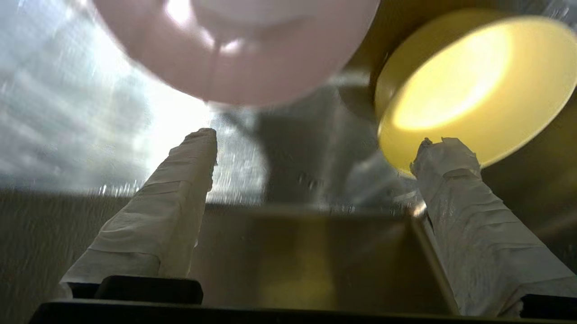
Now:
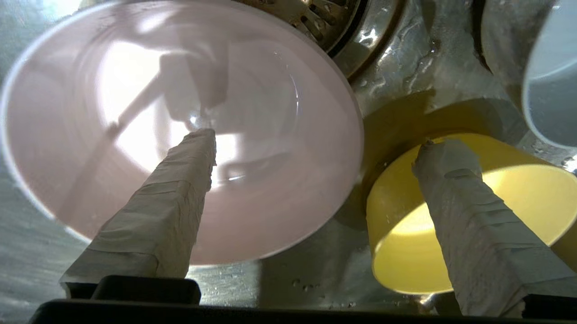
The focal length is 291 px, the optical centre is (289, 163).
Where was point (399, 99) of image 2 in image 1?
out of view
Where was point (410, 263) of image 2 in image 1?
[413, 149]
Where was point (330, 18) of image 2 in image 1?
out of view
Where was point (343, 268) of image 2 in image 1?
[348, 165]
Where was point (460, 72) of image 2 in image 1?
out of view
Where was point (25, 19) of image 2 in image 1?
out of view
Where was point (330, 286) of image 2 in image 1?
[333, 184]
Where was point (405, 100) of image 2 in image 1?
out of view
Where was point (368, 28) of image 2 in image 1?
out of view
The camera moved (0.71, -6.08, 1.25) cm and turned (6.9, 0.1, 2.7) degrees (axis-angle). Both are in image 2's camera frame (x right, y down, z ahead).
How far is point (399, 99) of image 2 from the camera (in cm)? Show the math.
In image 1: out of view, so can't triangulate
Depth by eye: about 16.3 cm
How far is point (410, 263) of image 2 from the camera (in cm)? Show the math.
In image 1: (413, 149)
Lens distortion: small
Without the rotation = (413, 149) rotated by (-6.9, -0.1, -2.7) degrees = (412, 178)
Disparity in y = 178 - 263 = -85 px
Pixels from centre = 178 - 163 = 15 px
Depth = (focal length * move down - pixels from centre * move ahead) / disparity = (291 * (-6.08) - 15 * 1.25) / (-85) = (-1769.28 - 18.75) / (-85) = -1788.03 / (-85) = 21.0 cm
